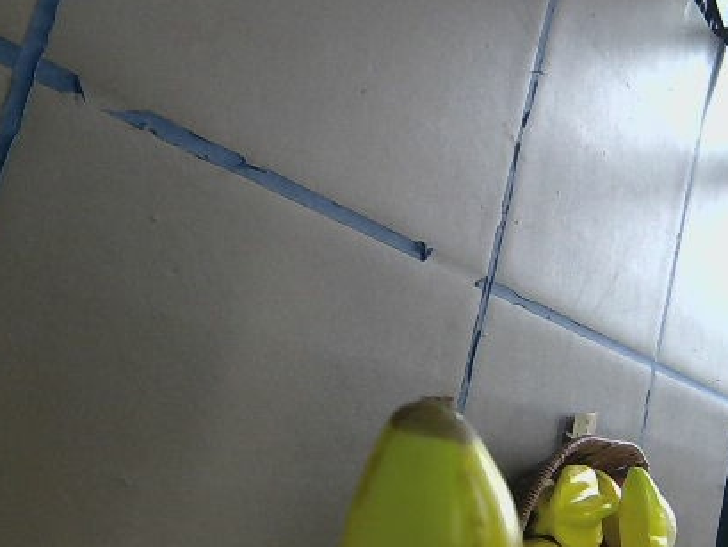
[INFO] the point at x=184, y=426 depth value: 418 millimeters
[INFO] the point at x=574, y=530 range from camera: 661 millimeters
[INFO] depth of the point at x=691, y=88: 948 millimeters
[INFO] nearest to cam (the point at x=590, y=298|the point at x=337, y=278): the point at x=337, y=278
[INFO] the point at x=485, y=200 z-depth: 620 millimeters
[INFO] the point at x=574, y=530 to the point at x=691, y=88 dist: 545 millimeters
